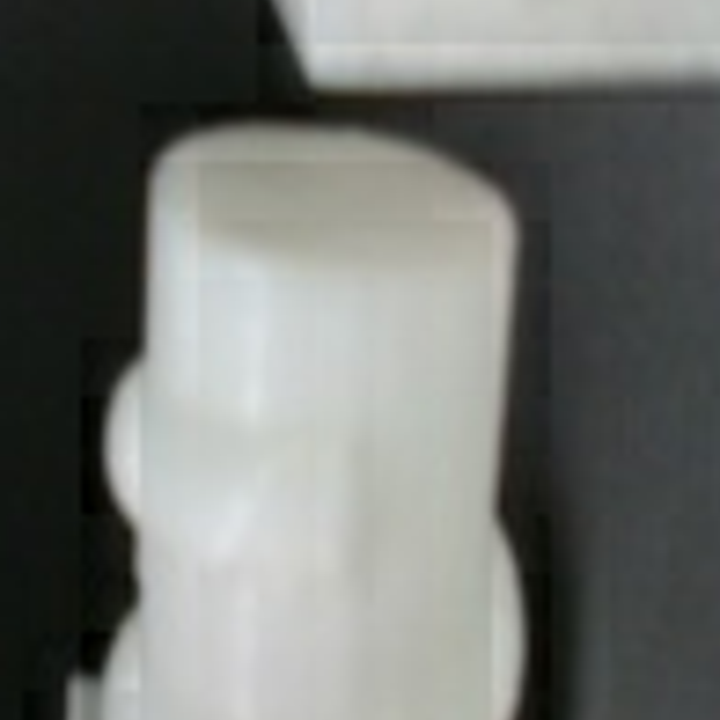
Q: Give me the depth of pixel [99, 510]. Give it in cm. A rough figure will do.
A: Roughly 8 centimetres.
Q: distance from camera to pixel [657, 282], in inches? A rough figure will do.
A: Around 3 inches.
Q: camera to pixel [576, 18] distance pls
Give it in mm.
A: It's 51 millimetres away.
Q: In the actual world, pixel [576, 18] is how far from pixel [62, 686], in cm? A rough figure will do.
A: roughly 5 centimetres
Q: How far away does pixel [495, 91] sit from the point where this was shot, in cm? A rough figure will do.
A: Its depth is about 8 centimetres.
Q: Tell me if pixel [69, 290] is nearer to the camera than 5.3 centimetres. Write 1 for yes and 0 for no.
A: 0
